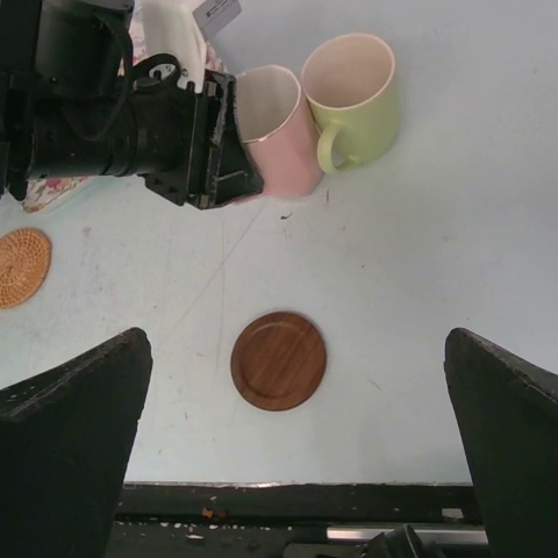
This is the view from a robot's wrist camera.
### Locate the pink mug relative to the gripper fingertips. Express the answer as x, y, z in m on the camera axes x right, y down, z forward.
(-0.010, -0.120, 0.263)

